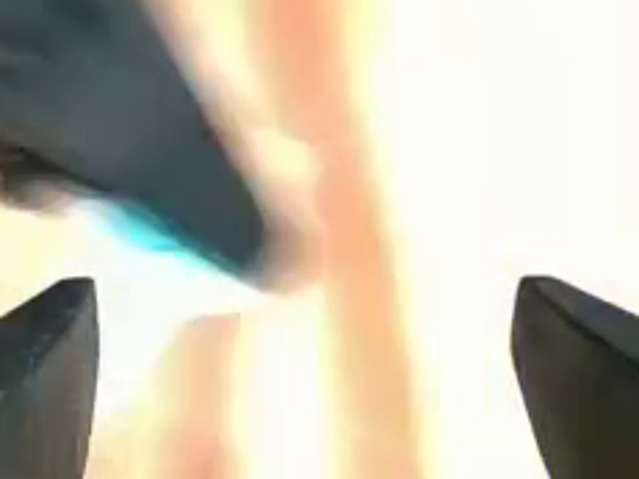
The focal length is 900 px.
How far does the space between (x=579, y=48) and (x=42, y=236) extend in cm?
25.3

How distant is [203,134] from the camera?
0.513 feet

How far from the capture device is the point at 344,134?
14.94 inches

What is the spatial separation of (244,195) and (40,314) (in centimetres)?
7.0

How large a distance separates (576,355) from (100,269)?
265 mm

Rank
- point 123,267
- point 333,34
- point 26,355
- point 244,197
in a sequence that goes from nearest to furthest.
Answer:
point 26,355 → point 244,197 → point 123,267 → point 333,34

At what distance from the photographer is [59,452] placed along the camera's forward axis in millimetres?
89

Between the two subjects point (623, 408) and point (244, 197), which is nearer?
point (623, 408)

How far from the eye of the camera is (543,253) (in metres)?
0.351

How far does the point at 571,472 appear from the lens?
0.098 metres

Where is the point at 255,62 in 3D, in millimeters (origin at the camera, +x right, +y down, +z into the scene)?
(-29, -81, 400)

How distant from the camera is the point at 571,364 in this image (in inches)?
3.76

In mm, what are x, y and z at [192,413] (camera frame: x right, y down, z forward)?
(-44, 58, 307)

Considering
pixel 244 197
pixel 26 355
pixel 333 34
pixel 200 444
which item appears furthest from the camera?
pixel 333 34

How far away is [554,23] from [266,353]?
0.710 ft

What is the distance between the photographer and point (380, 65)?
1.322 ft

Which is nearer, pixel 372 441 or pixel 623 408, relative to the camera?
pixel 623 408

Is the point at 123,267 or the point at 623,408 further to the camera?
the point at 123,267

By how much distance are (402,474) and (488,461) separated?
0.029m

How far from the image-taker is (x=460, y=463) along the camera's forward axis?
30.3cm

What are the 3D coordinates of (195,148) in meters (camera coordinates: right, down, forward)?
(-0.022, -0.016, 0.155)

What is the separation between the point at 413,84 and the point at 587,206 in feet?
0.297

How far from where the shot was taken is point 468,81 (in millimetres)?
400
